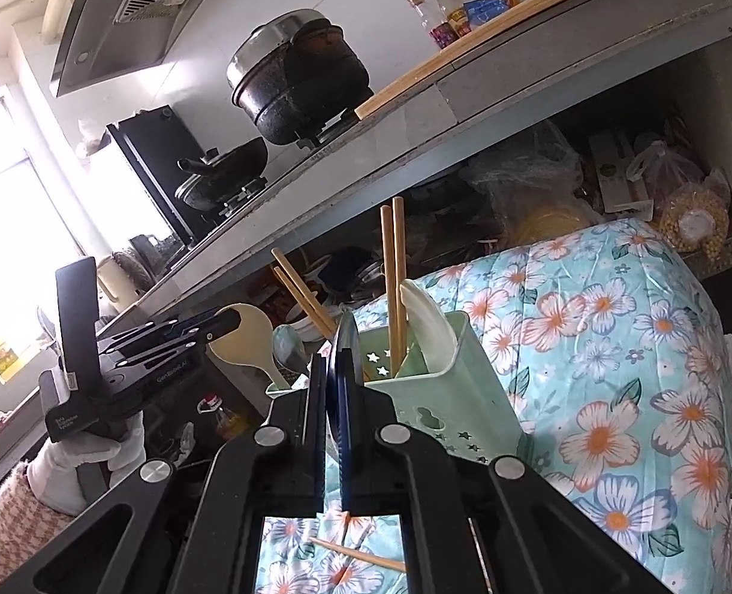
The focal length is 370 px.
Question: Is the quilted turquoise cloth at [626, 376] farther from the camera than the green basket at [458, 404], or is it the other way around?
(a) the green basket
(b) the quilted turquoise cloth
Answer: b

Question: What is the depth value of the point at [57, 220]?
(a) 436.1cm
(b) 245.6cm
(c) 774.3cm
(d) 138.4cm
Answer: d

Question: Does the point at [159, 263] sit beyond the 300cm mark from the camera?
(a) Yes
(b) No
Answer: b

